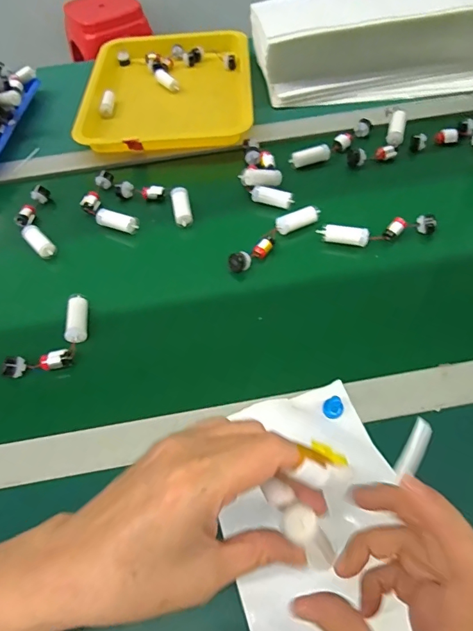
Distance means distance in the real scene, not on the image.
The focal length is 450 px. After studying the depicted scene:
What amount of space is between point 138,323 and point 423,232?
0.356 meters

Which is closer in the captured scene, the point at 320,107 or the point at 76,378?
the point at 76,378

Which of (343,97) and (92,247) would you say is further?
(343,97)

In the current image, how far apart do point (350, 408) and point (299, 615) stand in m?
0.217

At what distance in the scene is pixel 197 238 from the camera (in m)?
0.583

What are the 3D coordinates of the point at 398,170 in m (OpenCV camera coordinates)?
(0.233, -0.208, 0.639)

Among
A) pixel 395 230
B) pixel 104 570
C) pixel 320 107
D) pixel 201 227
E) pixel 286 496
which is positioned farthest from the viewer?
pixel 320 107

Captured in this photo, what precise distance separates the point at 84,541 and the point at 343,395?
10.94 inches

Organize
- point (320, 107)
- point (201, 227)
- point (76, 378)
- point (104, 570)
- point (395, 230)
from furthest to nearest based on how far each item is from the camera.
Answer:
point (320, 107)
point (201, 227)
point (395, 230)
point (76, 378)
point (104, 570)

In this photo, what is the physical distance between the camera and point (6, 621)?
0.202m

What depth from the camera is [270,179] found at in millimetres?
595

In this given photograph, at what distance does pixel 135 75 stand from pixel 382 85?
1.390ft

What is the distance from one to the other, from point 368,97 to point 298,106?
0.112 metres

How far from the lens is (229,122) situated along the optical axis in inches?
26.12

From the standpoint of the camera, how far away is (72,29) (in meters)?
1.653

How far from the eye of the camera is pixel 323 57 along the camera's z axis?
0.698 m

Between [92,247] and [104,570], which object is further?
[92,247]

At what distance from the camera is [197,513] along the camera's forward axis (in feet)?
0.625

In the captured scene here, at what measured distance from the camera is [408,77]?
71.8cm

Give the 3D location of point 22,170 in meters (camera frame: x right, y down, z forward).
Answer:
(-0.312, -0.212, 0.651)

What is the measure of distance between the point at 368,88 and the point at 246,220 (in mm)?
333

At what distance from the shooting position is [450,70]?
712 millimetres

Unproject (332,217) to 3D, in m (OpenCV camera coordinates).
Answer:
(0.138, -0.141, 0.641)
